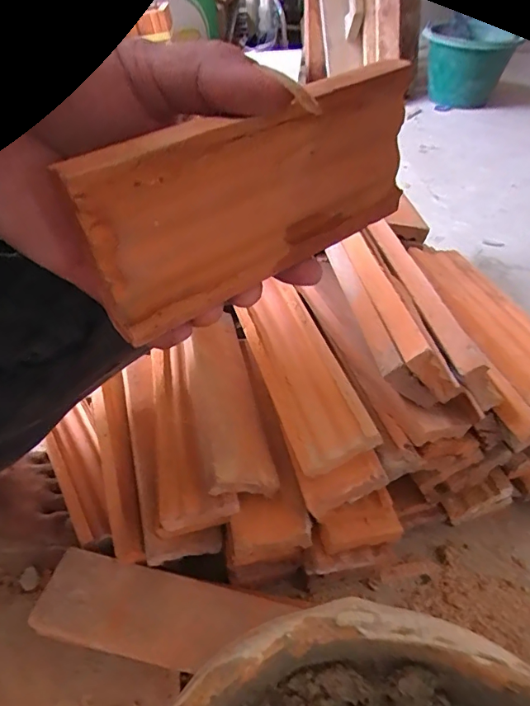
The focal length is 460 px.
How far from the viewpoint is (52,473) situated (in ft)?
1.634

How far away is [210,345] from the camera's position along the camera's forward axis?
0.455 metres

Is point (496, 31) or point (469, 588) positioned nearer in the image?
point (469, 588)

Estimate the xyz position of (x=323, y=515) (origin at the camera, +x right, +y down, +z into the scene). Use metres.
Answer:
(0.042, 0.118, 0.336)

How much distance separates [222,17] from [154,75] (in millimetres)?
1694

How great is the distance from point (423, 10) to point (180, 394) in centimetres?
144.7

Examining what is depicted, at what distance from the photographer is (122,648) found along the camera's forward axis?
0.348 meters

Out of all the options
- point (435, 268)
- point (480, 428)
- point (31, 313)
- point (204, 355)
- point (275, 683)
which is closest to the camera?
point (31, 313)

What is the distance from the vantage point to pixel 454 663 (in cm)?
26.0

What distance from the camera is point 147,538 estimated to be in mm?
375

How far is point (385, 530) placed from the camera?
35.8 cm

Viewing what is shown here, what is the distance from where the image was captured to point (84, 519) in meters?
0.431

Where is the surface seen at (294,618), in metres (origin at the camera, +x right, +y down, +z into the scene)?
(0.017, 0.153, 0.268)

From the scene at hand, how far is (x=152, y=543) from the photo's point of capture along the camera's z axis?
37.1 centimetres

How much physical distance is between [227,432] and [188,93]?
269 millimetres

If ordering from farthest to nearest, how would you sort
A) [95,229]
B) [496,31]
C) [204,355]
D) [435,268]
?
[496,31]
[435,268]
[204,355]
[95,229]

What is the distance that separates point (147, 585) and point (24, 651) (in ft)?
0.425

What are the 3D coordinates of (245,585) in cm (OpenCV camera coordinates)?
(-1.7, 20.3, 40.4)

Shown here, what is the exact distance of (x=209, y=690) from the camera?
0.805 feet

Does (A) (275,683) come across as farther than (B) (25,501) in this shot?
No

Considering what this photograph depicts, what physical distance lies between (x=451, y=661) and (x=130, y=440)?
1.052 ft

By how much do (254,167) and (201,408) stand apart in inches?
10.53

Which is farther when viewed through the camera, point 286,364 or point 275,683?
point 286,364
